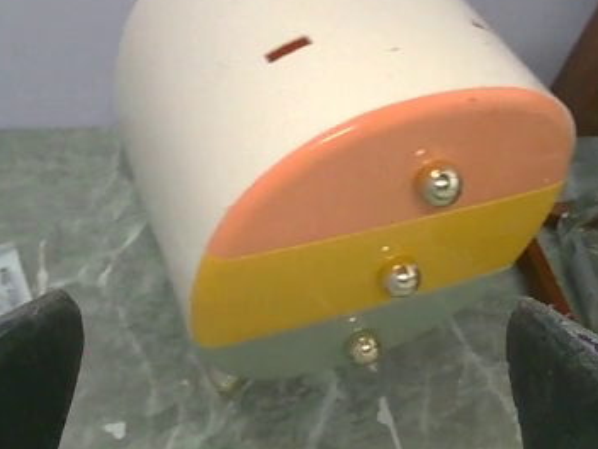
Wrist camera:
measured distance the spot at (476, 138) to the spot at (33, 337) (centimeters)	26.7
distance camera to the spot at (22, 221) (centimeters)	54.7
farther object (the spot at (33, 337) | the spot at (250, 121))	spot at (250, 121)
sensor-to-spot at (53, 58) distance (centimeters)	56.8
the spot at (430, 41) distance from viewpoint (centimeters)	35.1
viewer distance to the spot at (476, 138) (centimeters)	35.1
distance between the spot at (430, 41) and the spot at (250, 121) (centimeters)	9.6
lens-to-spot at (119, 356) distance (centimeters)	49.5
